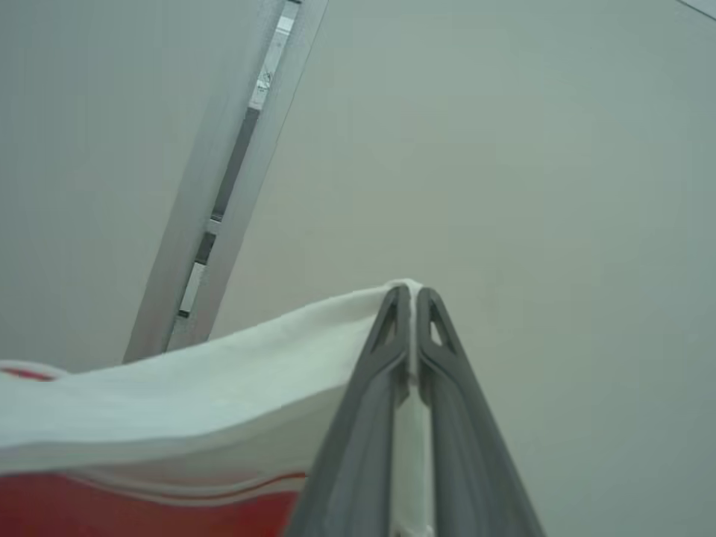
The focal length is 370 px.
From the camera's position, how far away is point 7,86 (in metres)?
0.480

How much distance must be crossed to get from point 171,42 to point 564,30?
1.711 feet

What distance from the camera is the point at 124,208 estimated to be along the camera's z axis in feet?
1.551

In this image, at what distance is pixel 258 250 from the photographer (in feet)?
1.548

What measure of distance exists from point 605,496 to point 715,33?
0.693 m

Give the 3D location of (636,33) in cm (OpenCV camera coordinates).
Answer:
(39.5, -33.6, 47.2)

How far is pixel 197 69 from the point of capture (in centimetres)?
48.0

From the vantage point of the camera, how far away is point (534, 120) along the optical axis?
472 millimetres

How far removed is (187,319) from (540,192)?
0.477 m

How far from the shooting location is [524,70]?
473mm

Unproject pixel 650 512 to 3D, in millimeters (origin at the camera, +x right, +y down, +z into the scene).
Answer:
(402, 340, 457)

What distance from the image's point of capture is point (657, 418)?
46.2 centimetres

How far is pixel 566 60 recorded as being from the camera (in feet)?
1.549

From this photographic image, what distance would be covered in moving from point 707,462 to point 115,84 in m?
0.941

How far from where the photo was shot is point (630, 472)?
45.9 cm

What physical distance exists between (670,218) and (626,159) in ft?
0.344

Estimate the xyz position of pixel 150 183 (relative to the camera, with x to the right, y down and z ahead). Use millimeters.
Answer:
(-252, -103, 474)

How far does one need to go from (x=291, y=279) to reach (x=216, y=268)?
9.1 centimetres
